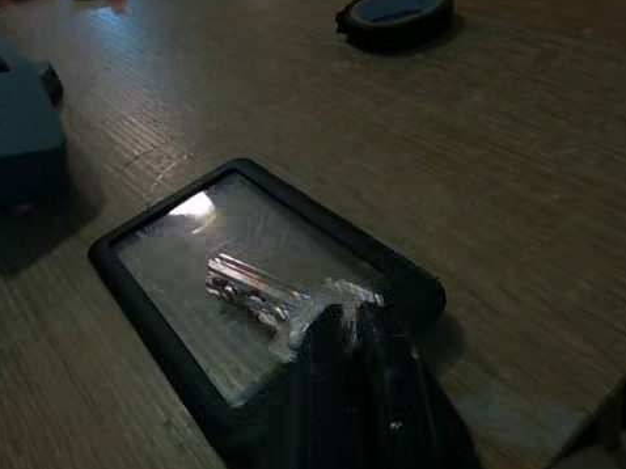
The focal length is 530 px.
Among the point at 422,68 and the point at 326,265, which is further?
the point at 422,68

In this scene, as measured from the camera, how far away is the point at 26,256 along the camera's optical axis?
18.9cm

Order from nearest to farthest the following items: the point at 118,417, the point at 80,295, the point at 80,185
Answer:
the point at 118,417
the point at 80,295
the point at 80,185

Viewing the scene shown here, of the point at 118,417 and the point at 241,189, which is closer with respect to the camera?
the point at 118,417

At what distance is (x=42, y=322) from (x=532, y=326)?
0.484 feet

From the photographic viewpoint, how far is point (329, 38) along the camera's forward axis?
27.0 centimetres

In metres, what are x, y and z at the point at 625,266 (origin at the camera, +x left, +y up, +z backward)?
(-0.087, -0.009, -0.143)

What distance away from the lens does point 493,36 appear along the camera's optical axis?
244 mm

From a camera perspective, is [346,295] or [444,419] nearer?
[444,419]

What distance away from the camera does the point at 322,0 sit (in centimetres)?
30.5

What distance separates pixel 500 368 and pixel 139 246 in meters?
0.122

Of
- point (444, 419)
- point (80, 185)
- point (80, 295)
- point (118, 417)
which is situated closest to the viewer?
point (444, 419)

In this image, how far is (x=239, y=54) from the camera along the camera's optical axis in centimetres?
27.5

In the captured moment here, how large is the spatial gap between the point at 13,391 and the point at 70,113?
15.9cm

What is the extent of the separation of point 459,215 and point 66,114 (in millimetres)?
202

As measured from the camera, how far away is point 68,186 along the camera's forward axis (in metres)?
0.209

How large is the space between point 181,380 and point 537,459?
89 mm

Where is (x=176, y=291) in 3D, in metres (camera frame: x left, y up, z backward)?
(0.043, -0.018, -0.161)

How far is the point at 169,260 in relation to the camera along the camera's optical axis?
17.2 centimetres

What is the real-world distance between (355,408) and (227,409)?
0.204 feet

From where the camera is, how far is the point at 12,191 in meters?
0.195

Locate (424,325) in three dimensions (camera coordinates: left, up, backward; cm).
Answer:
(-3.0, -2.5, -13.9)

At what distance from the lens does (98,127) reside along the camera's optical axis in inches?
9.69
